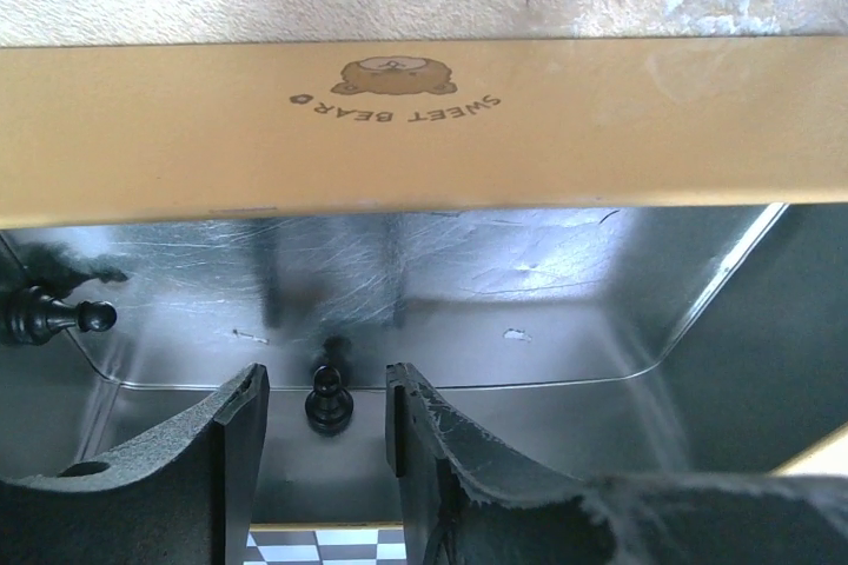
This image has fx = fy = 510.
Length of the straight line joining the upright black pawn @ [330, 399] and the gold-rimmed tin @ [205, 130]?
104 mm.
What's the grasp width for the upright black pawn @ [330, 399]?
15 mm.
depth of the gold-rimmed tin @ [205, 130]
70 mm.
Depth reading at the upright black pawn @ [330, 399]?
156 mm.
